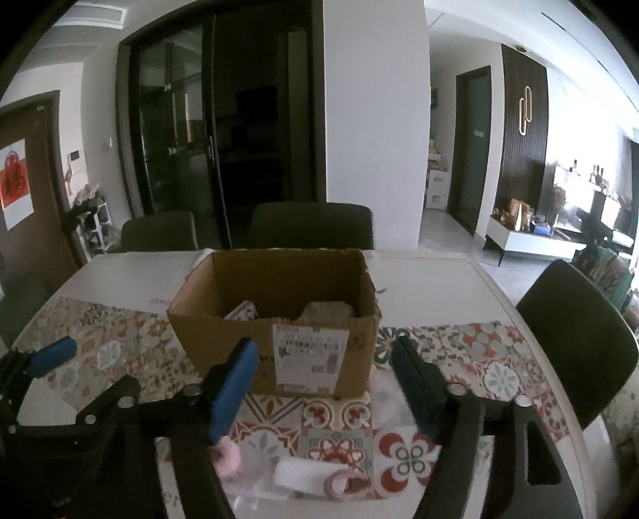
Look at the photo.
- Guess how far pixel (344, 384) is from the lens. Give it in m. Answer in a sentence.
- It's roughly 0.285 metres from the lens.
- How far from the camera would you say pixel (118, 353) is, in m? Answer in a sentence.
- I'd estimate 0.347 metres.
- the depth at pixel (193, 133), in m? Tell me briefly.
- Roughly 1.297 metres from the viewpoint.
- depth of pixel (518, 183)
Give it in m. Answer in a sentence.
- I'd say 1.843 metres.
- Compute the norm of the vector from pixel (193, 133) to pixel (171, 379). Give it in m. Tell me briefly.
- Roughly 1.618 metres.
- Which one's nearer, pixel (211, 320) or pixel (171, 379)? Tell me briefly.
- Going with pixel (211, 320).
- What's the range from the camera to pixel (300, 436), in m? Answer in a sentence.
- That's 0.262 metres.
